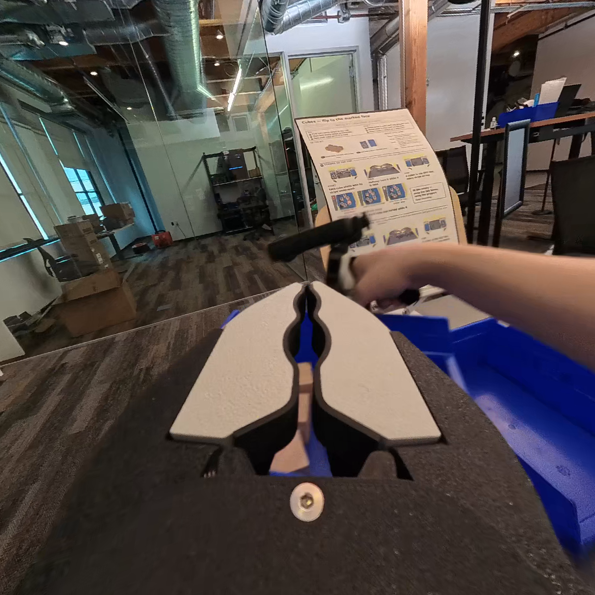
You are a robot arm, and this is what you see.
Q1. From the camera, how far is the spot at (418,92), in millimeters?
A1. 2718 millimeters.

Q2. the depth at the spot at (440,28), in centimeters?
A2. 434.1 centimeters.

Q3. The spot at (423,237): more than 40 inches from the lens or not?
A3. Nope.

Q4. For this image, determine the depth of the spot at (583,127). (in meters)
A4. 2.157 meters.

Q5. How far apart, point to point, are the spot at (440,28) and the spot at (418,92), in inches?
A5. 113.7 inches.

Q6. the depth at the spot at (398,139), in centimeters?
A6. 63.5 centimeters.

